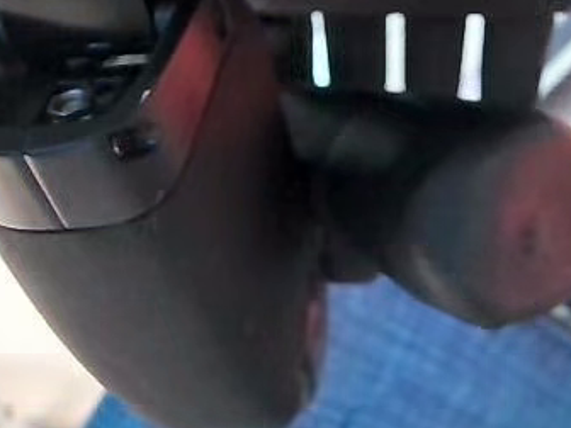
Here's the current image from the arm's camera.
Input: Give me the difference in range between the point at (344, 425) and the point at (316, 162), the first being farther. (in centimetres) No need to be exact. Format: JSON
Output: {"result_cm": 13}
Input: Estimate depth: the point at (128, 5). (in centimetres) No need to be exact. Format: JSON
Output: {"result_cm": 6}
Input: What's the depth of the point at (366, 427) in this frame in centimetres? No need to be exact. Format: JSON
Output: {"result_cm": 21}
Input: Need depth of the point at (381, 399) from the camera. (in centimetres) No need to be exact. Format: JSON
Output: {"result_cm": 21}
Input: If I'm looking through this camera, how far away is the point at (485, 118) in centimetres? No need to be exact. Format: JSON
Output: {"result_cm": 7}
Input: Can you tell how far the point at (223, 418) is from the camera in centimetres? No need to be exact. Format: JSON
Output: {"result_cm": 8}
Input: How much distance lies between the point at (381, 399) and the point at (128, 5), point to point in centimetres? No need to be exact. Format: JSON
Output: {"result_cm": 19}
